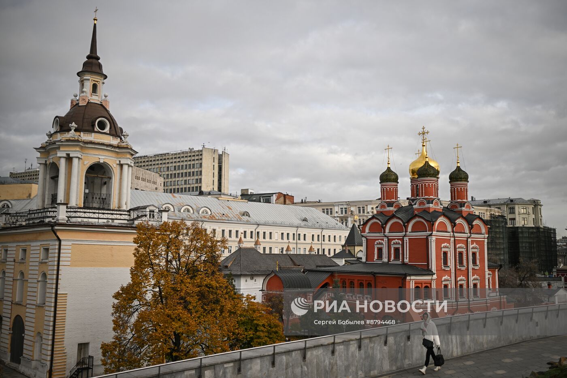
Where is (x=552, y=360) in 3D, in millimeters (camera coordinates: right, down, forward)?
(8370, 5328, 14547)

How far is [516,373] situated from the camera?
13.4 m

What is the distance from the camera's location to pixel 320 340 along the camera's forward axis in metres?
14.3

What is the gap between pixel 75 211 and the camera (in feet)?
79.6

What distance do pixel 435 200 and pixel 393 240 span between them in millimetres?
6167

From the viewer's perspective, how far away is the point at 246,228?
73.5 metres

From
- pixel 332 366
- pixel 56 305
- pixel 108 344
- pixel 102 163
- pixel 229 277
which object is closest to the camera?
pixel 332 366

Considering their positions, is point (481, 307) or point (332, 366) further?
point (481, 307)

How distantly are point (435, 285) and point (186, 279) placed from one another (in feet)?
102

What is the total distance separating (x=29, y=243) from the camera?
25.9 metres

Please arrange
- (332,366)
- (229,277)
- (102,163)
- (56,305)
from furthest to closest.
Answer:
(229,277) > (102,163) > (56,305) > (332,366)

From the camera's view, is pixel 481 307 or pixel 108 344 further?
pixel 481 307

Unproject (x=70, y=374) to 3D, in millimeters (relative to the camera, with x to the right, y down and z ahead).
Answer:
(-10494, 9166, 23062)

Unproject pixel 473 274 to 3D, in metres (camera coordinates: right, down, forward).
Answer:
(19.78, 8.85, 48.66)

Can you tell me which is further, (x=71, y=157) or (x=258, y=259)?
(x=258, y=259)

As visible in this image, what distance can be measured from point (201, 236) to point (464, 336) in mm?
11419

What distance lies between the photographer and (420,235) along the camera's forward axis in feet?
149

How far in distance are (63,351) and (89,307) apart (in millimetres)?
2344

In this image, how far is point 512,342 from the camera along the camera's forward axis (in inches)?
683

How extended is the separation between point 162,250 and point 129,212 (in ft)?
23.6

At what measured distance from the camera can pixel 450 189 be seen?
54.3m

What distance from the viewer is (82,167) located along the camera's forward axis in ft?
87.8

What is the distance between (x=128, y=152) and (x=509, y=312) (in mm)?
21732
